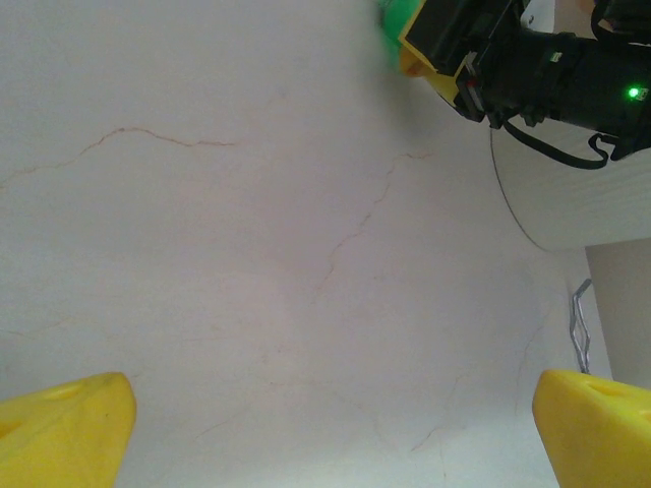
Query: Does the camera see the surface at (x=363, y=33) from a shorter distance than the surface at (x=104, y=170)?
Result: no
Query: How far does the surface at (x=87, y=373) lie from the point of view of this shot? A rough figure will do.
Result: 178mm
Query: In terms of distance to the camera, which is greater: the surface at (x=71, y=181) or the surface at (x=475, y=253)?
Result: the surface at (x=475, y=253)
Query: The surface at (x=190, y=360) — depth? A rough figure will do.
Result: 209mm
